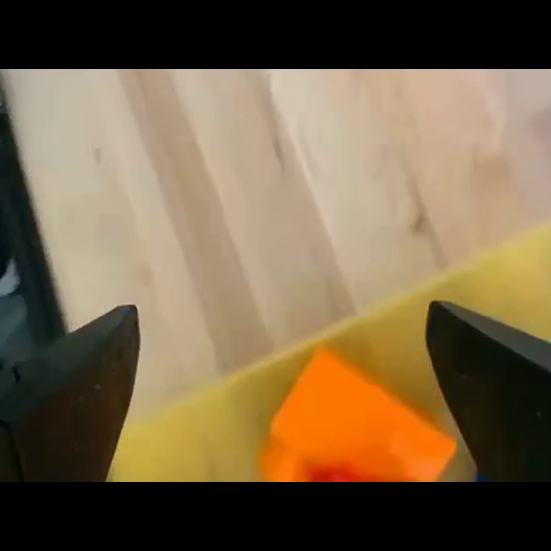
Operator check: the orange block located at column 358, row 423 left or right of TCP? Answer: Right.
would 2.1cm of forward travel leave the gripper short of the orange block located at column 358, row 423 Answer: Yep.
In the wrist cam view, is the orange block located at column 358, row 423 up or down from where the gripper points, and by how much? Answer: 6.9cm down.
